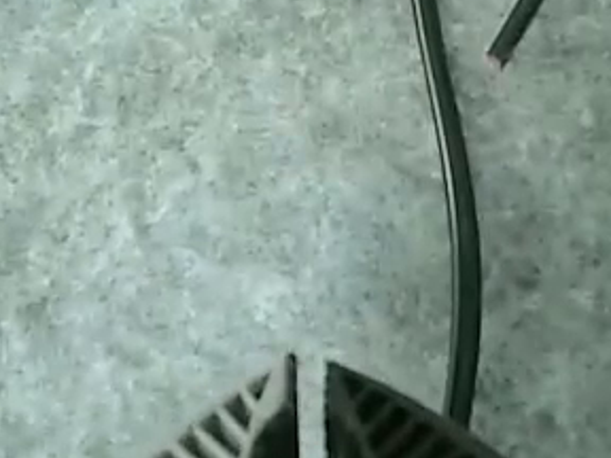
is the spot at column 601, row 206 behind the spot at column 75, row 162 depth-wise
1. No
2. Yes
1
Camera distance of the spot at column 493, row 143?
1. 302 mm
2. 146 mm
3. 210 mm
2
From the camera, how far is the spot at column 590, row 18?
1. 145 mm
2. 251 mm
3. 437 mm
1
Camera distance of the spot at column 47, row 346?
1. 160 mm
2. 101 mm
1
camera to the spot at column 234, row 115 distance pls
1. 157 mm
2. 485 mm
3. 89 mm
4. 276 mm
1
